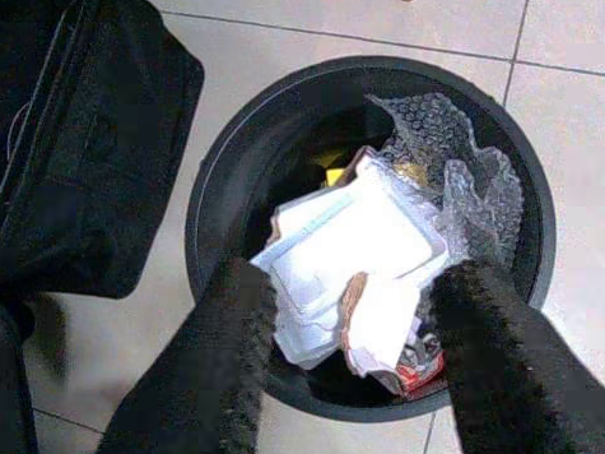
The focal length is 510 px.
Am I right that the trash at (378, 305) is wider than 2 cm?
Yes.
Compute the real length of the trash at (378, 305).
7.2 cm.
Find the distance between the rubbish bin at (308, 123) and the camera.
43.0 cm.
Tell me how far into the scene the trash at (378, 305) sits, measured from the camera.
37.9 cm.
